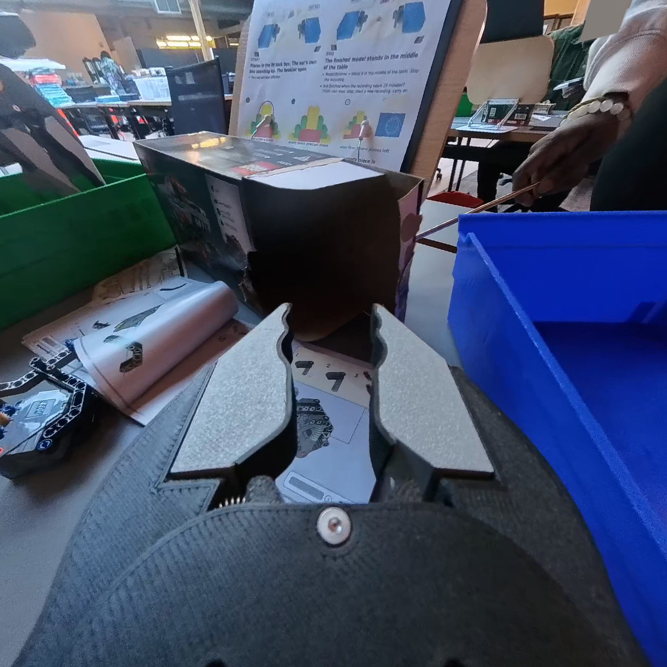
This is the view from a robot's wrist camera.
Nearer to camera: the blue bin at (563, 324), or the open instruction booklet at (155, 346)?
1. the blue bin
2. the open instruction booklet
2
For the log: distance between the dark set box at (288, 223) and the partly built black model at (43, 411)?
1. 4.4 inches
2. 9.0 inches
2
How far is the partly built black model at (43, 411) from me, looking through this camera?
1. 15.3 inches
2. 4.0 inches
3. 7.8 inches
3
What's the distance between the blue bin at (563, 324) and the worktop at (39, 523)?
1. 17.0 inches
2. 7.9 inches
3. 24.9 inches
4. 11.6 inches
1
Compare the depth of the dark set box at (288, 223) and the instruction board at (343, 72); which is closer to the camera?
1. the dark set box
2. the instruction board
1
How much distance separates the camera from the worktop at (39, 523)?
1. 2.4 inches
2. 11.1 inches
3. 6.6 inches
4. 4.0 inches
3
